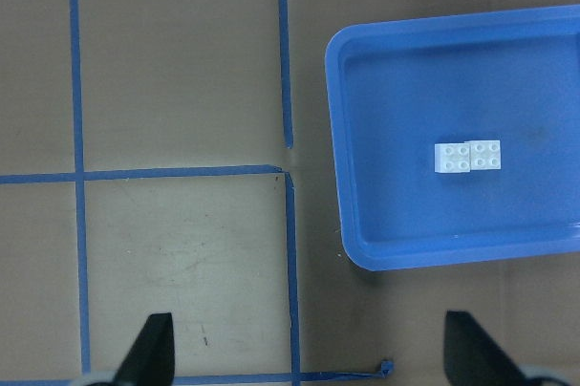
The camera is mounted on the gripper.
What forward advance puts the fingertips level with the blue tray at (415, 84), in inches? Close to 14.2 inches.
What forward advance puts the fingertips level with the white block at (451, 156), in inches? Close to 13.1 inches.
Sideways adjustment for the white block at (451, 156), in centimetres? Maybe 17.7 centimetres right.
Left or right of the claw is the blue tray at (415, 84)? Right!
